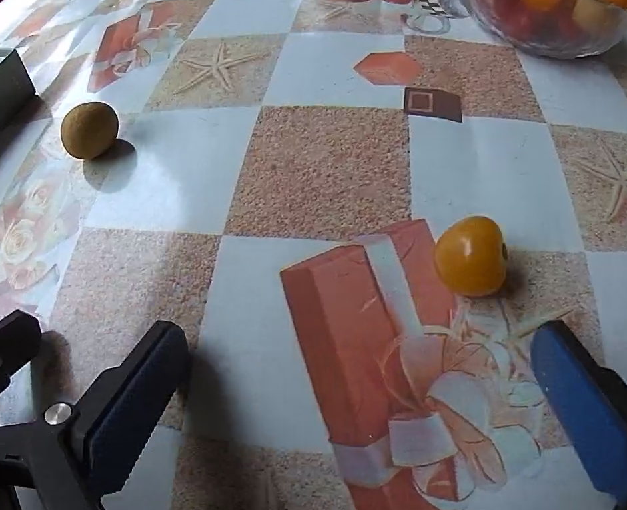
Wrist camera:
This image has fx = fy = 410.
**Question:** Depth estimate for the spot at x=142, y=292, please. A rough figure will do. Say it as you would aloud.
**Answer:** Thirteen centimetres.

**Question:** I want to know how far the spot at x=524, y=152 is from the camera. A rough figure will do. Say it as you would aloud.
**Answer:** Fifteen centimetres.

**Question:** For this image, is the camera closer to the spot at x=590, y=297 or not, when compared with the spot at x=592, y=435?
**Answer:** No.

**Question:** camera to the spot at x=293, y=289 distance pls
A rough figure will do. Say it as you would aloud.
**Answer:** Thirteen centimetres.

